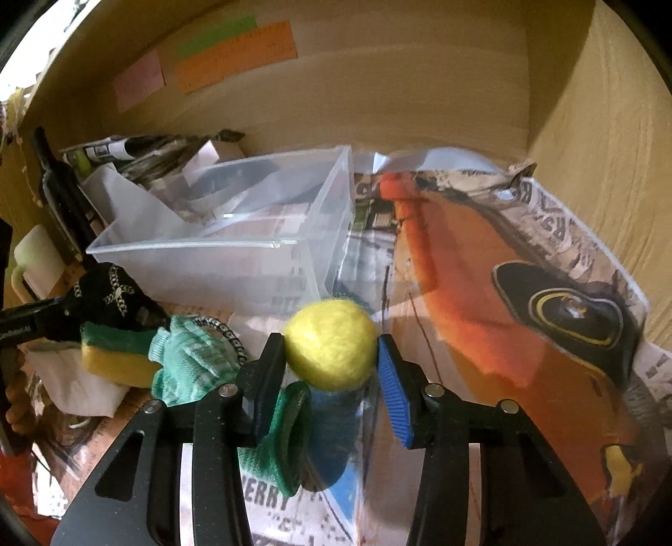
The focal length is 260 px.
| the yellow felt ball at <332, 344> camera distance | 0.106 meters. |
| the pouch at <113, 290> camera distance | 0.150 meters. |
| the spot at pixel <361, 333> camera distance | 0.111 meters. |
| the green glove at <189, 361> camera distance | 0.114 meters. |
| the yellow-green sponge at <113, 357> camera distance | 0.117 meters. |
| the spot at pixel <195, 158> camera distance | 0.306 meters. |
